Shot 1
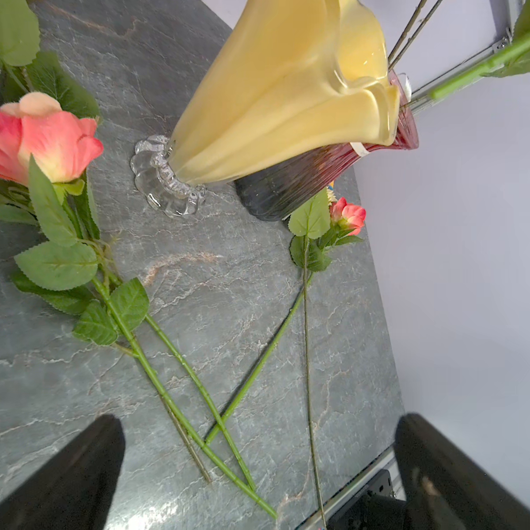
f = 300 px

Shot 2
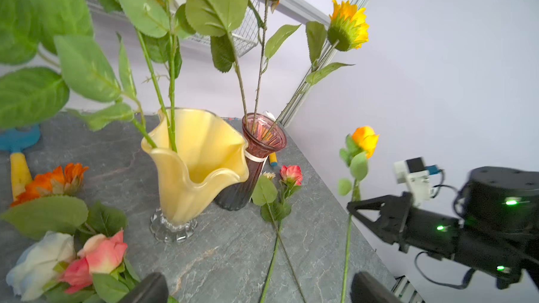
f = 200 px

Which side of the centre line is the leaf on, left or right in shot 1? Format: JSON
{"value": "left"}
